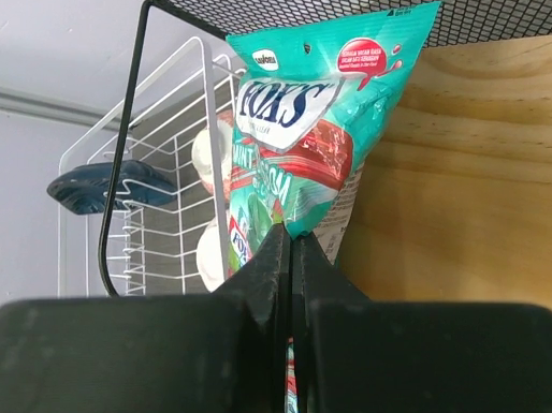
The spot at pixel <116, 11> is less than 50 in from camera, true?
yes
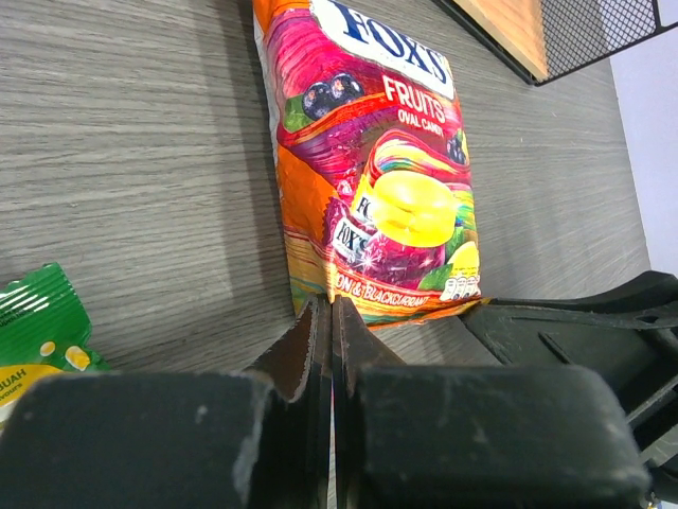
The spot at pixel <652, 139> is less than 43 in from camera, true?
yes
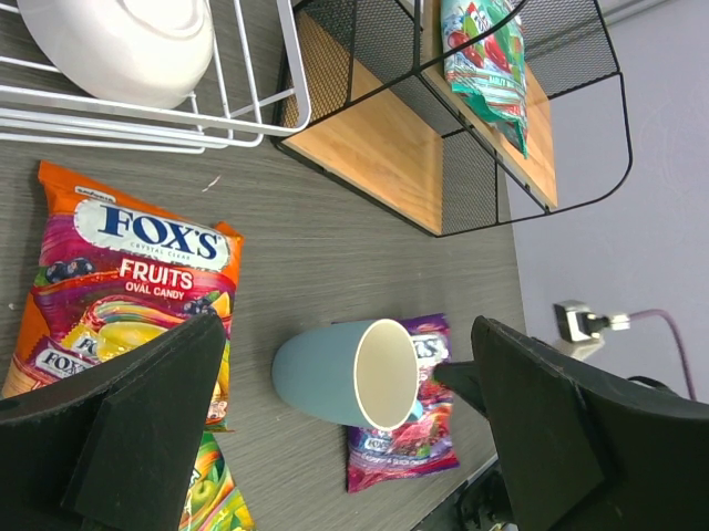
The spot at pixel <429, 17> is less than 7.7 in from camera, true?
no
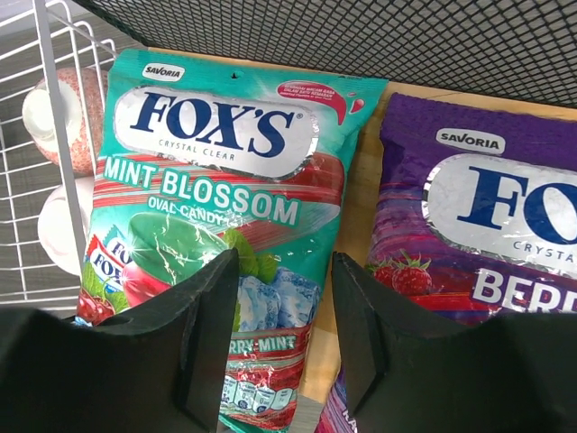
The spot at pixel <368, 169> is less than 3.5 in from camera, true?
no
